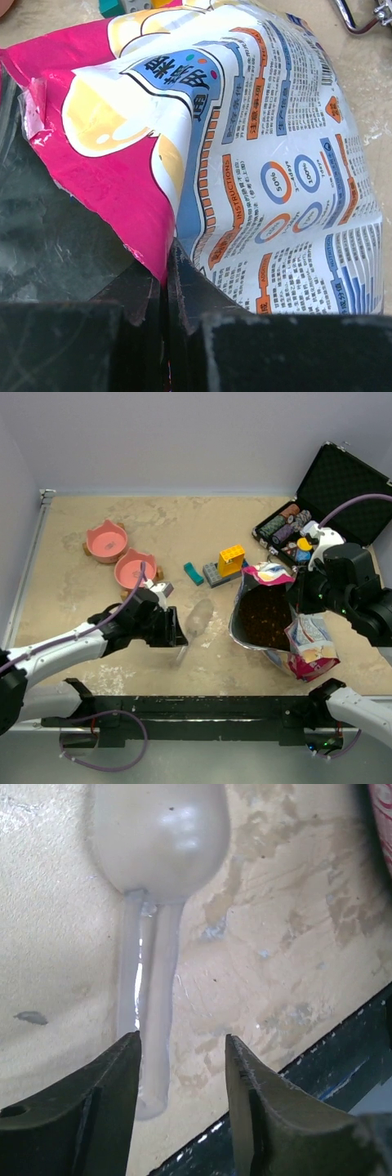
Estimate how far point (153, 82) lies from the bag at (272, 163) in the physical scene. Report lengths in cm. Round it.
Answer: approximately 9 centimetres
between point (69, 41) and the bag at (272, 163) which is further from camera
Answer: the bag at (272, 163)
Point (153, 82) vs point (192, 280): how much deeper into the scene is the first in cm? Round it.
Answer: approximately 4 centimetres
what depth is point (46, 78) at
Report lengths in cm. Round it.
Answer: approximately 14 centimetres
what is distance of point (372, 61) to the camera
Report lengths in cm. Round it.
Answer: approximately 39 centimetres
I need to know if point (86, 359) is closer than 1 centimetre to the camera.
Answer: no
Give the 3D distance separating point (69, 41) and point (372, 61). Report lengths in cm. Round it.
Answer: approximately 35 centimetres
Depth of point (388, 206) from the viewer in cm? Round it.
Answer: approximately 40 centimetres
